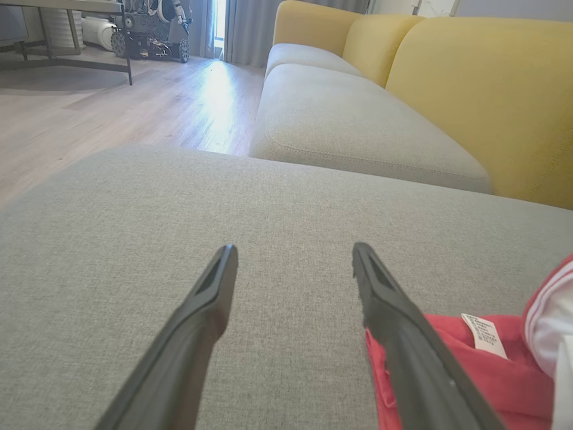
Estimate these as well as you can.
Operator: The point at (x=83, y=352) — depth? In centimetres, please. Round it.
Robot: ~17 cm
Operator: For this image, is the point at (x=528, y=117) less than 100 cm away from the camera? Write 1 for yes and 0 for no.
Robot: 1
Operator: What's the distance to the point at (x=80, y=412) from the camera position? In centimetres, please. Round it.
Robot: ~14 cm
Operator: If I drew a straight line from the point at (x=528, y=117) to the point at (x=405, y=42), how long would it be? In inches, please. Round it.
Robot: ~36 in
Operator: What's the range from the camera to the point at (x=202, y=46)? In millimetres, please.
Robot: ~3314 mm
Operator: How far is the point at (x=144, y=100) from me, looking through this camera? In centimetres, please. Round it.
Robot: ~178 cm
